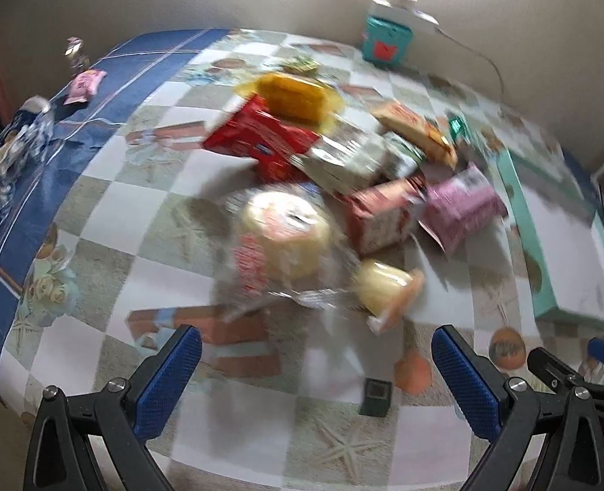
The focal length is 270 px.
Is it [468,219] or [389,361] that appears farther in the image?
[468,219]

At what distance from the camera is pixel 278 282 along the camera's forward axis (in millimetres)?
136

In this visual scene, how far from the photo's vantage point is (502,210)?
0.671ft

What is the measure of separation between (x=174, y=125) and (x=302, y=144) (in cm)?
15.0

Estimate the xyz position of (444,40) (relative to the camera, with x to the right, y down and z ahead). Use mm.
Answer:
(275, -410, 367)

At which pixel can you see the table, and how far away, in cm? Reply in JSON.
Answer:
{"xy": [246, 427], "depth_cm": 12.8}

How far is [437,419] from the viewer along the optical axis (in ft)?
0.46

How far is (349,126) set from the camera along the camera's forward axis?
20.9 centimetres

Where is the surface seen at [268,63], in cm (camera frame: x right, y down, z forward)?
(-5.4, -27.4, 34.1)

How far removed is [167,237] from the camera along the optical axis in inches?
7.21

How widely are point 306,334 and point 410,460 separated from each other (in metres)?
0.11

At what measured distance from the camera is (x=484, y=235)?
0.23m

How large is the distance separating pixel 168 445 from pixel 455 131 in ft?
1.29

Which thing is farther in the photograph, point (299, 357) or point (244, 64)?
point (244, 64)

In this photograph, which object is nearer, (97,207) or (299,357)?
(299,357)

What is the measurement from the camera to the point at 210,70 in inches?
12.39

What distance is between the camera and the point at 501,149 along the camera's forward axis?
32.7cm

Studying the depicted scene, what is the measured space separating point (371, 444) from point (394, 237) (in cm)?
14.4
